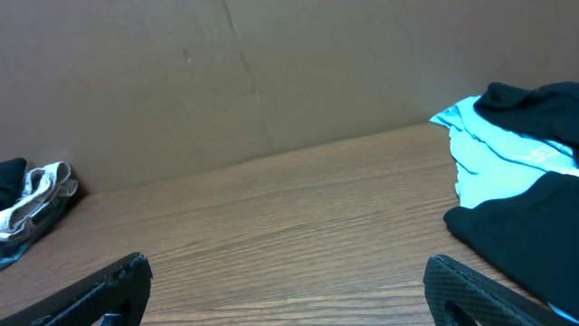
Of the two, the brown cardboard wall at (272, 72) and the spot at (474, 274), which is closest to the camera? Answer: spot at (474, 274)
Given the spot at (92, 177) and the spot at (284, 275), return the one farther from the camera. Answer: spot at (92, 177)
What is the depth value of the spot at (303, 100), in millimetres? Just the number. Answer: 593
Please report the distance between the lens and the spot at (479, 248). Give it in millimetres. Just the number. Answer: 292
How far do you reckon the brown cardboard wall at (272, 72) is from the spot at (92, 177), in millimetres? Just the number. Answer: 504
How far does the spot at (494, 149) lie from the point of view of this shot, in millimetres? Just the number. Answer: 424
Distance between the spot at (274, 255) and the spot at (479, 248) please
Give it in millimetres. Just the number. Answer: 225
In this picture, how far from the camera is the spot at (274, 255), in millimetres? Just the number. Answer: 370
